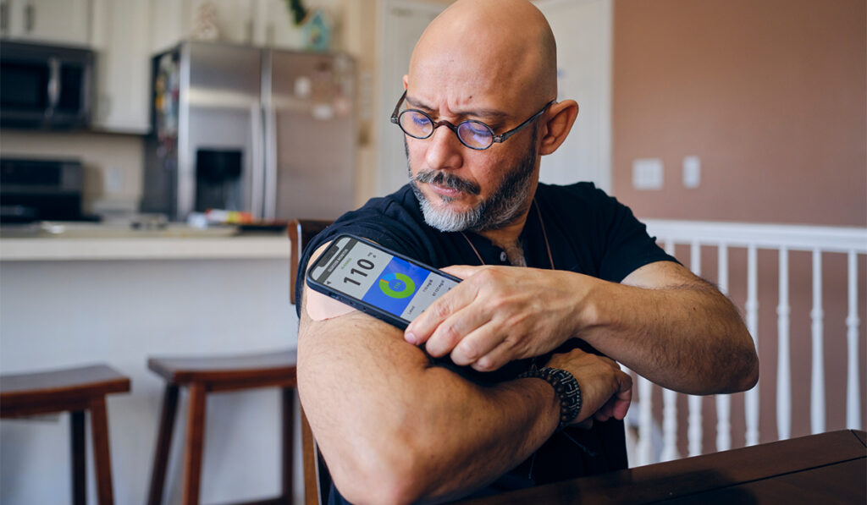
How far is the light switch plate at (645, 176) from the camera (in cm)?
338.9
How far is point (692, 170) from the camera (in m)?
3.17
